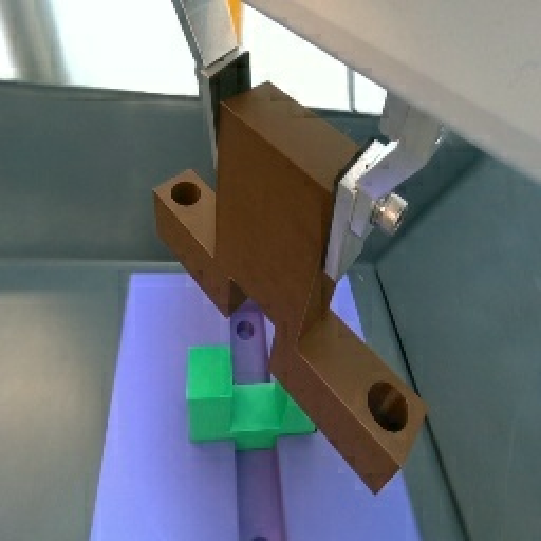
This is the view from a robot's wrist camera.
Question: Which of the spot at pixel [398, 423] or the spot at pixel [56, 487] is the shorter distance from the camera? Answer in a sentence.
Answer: Weighing the spot at pixel [398, 423] against the spot at pixel [56, 487] for camera distance, the nearer is the spot at pixel [398, 423].

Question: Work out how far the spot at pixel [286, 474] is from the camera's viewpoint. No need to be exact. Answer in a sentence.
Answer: The range from the camera to the spot at pixel [286, 474] is 250 millimeters.

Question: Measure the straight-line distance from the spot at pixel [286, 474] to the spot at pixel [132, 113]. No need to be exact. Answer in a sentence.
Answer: In the real scene, the spot at pixel [286, 474] and the spot at pixel [132, 113] are separated by 298 millimeters, point to point.

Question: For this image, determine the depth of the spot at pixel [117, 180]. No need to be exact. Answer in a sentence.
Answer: Measured from the camera, the spot at pixel [117, 180] is 367 millimeters away.

